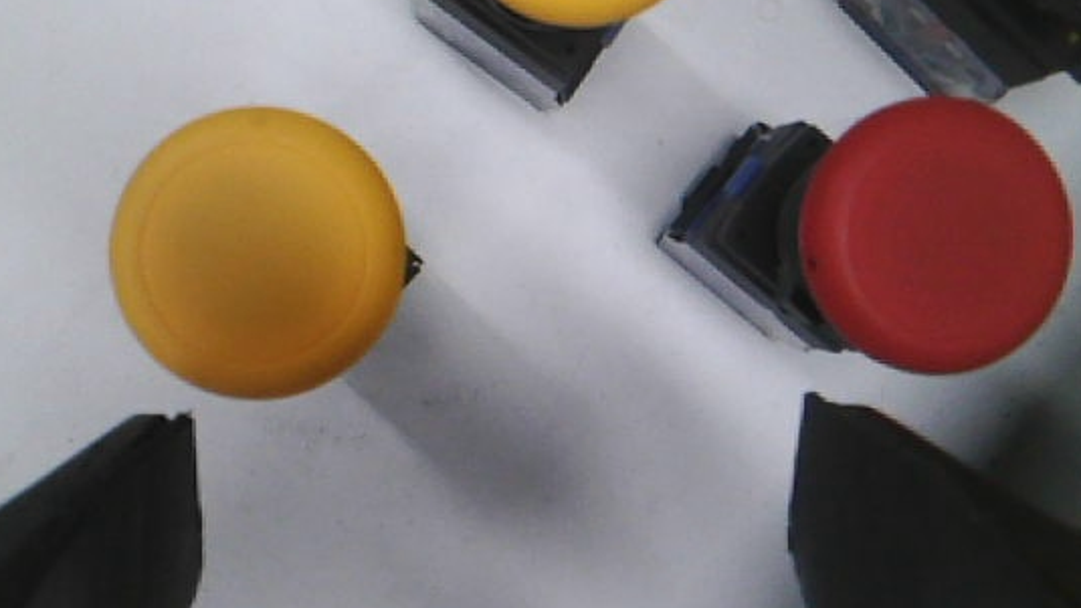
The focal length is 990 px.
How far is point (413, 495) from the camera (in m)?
0.21
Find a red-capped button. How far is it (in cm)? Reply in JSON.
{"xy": [934, 225], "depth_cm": 14.0}
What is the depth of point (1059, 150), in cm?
22.3
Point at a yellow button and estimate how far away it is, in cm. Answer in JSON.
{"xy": [257, 231], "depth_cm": 13.0}
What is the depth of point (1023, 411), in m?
0.22
